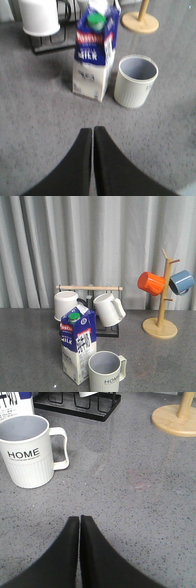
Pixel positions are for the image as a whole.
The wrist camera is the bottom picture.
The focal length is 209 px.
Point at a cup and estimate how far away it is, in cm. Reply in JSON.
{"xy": [28, 452], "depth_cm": 30.0}
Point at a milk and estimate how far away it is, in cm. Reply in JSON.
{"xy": [4, 401], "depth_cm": 36.6}
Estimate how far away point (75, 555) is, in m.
0.078
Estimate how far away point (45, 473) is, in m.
0.348
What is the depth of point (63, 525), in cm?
30.3
